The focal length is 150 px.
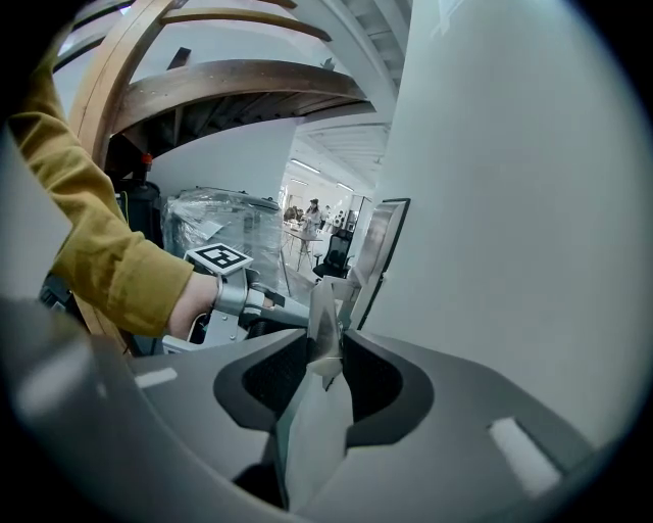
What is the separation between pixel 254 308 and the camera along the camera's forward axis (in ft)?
0.506

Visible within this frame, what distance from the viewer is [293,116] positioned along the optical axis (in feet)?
5.882

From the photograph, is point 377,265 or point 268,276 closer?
point 377,265

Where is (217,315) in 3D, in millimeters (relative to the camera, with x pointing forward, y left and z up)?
(122, 103, -54)

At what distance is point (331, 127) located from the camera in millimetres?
1894

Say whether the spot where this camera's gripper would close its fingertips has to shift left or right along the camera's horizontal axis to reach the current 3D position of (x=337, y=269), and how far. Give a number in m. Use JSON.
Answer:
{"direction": "right", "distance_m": 0.174}

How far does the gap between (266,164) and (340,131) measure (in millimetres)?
1270

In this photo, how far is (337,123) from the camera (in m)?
1.744

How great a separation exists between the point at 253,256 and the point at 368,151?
2.879 meters

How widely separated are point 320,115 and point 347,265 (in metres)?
2.283

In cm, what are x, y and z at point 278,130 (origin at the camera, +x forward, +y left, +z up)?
(179.1, 71.2, 183.6)

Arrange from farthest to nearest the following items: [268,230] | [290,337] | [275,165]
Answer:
1. [275,165]
2. [268,230]
3. [290,337]

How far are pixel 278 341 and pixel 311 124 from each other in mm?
2766

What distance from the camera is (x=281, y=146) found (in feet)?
6.388

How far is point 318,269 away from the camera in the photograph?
2.595m

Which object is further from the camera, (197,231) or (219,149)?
(219,149)

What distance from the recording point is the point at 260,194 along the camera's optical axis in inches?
78.91

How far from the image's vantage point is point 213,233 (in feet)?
2.173

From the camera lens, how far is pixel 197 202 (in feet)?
1.967

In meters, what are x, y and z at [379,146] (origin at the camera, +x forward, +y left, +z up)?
(2.169, -0.854, 1.848)

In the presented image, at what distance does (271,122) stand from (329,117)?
78.9 cm

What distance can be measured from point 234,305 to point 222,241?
0.749 m

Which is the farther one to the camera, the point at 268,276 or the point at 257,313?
the point at 268,276

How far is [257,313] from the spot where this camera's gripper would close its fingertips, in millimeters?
84

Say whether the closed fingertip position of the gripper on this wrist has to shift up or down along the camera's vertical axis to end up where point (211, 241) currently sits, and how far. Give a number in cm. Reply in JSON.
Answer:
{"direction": "up", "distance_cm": 13.6}

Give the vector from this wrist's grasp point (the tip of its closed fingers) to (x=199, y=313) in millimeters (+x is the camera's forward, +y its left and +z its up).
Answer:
(15, 119, -1)

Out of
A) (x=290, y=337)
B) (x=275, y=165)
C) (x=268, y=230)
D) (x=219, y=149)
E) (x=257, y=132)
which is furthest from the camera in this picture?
(x=275, y=165)
